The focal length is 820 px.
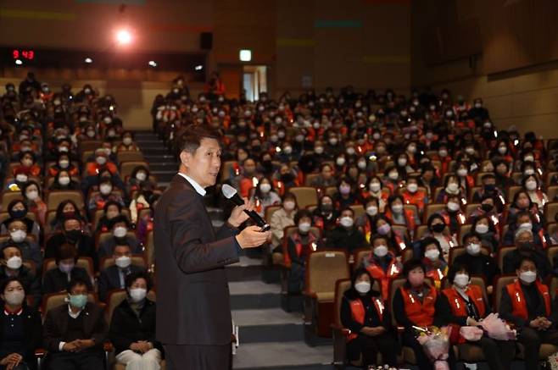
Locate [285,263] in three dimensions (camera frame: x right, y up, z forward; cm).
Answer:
(6, -75, 781)

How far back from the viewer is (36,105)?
15.1m

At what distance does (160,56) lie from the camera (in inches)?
774

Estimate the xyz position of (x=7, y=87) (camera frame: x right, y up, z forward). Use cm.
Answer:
(-545, 196, 1644)

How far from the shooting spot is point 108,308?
20.7 feet

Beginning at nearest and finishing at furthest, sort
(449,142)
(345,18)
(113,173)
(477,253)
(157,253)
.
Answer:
(157,253), (477,253), (113,173), (449,142), (345,18)

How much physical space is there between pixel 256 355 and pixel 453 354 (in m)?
1.63

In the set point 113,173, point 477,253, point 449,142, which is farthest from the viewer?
point 449,142

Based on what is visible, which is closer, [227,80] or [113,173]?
[113,173]

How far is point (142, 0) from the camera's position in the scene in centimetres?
1948

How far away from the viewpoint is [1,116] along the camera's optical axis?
14.0 metres

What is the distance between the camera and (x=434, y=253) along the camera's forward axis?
7477 mm

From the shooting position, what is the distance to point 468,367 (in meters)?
6.50

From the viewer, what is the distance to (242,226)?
823cm

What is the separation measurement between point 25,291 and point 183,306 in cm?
415

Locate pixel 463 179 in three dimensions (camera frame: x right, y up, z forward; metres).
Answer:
(2.52, 0.08, 11.20)

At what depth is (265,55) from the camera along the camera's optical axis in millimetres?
20625

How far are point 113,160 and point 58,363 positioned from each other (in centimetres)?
594

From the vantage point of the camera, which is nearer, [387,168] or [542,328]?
[542,328]

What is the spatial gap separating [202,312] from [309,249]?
538 cm

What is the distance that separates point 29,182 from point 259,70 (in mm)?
12684

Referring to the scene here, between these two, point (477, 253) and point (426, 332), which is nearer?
point (426, 332)

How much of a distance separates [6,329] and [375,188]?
5.42 meters
